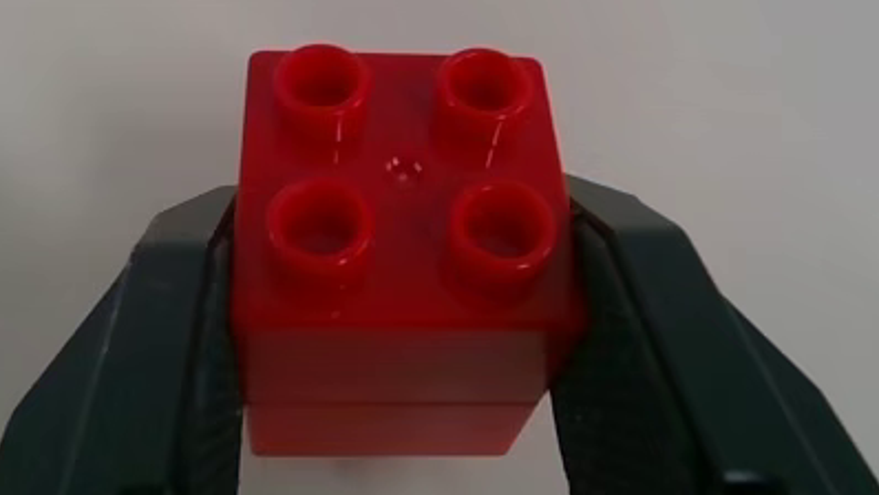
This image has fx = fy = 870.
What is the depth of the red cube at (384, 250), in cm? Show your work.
True span: about 3.0 cm
Edge pixels: (235, 250), (573, 250)
Span in pixels = 573 - 235 = 338 px
Depth = focal length * true span / span in pixels = 870 * 3.0 / 338 = 7.7 cm
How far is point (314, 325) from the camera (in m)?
0.074
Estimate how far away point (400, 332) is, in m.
0.074
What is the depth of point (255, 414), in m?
0.087
